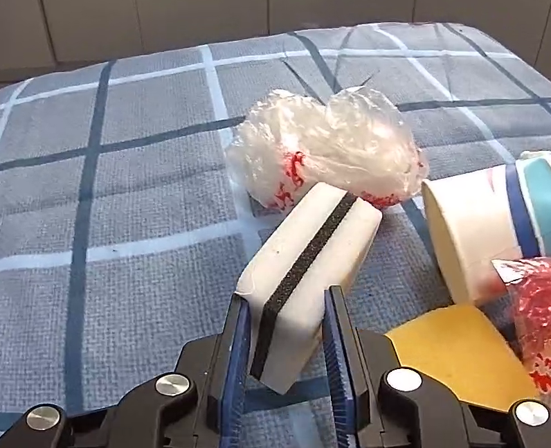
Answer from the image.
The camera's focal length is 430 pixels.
depth reading for the surface at (500,24) = 41in
deeper of the white sponge at pixel (311,269) and the surface at (436,316) = The surface at (436,316)
depth to the checked tablecloth at pixel (10,227) = 10in
the surface at (516,364) range from camera = 6in
3D distance between the checked tablecloth at pixel (10,227) and the surface at (236,221) = 6in
nearer of the surface at (99,125) and the surface at (271,321) = The surface at (271,321)
depth to the surface at (236,221) = 10in
